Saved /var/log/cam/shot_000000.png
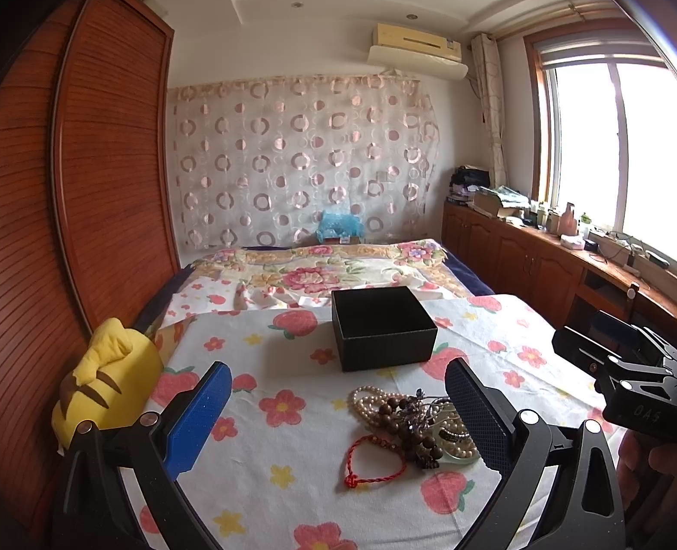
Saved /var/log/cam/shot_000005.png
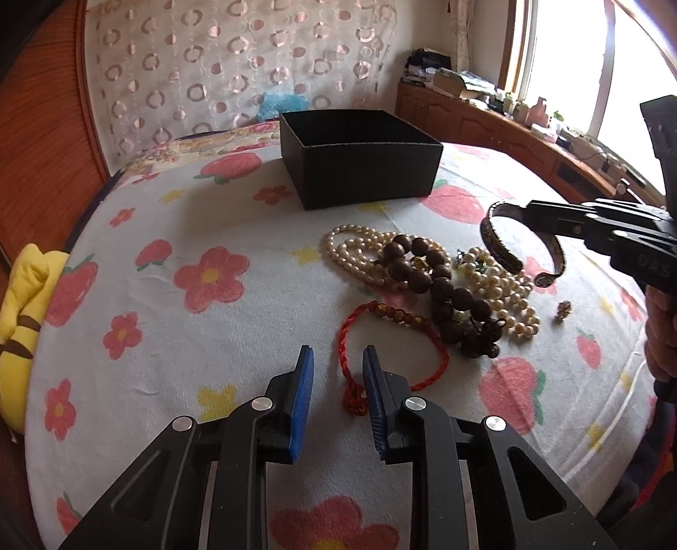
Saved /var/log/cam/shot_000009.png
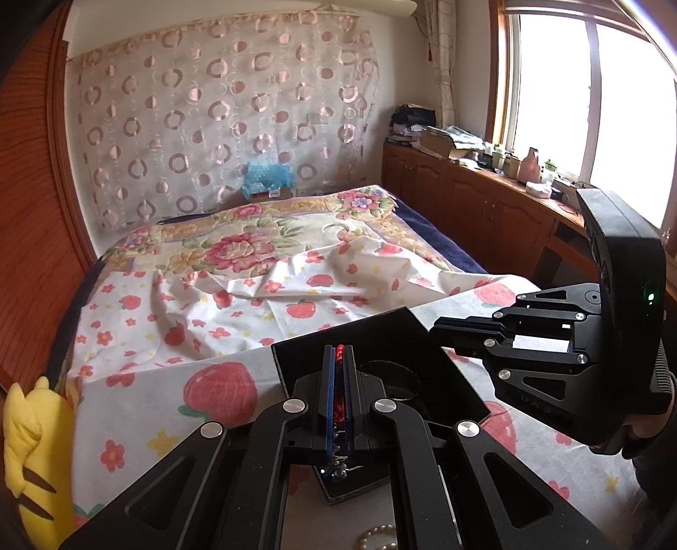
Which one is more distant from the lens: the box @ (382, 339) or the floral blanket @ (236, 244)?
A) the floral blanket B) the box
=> A
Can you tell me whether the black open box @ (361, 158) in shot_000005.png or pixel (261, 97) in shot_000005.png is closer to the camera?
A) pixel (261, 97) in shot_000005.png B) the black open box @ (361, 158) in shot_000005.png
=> B
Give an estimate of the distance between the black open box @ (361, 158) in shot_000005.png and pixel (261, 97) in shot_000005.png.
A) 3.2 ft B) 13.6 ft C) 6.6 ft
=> C
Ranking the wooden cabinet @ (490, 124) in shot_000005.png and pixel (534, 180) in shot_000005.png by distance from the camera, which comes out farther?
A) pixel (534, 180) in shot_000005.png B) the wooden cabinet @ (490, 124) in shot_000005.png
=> B
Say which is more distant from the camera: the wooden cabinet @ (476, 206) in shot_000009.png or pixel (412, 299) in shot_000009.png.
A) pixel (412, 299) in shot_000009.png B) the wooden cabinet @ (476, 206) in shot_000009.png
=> B
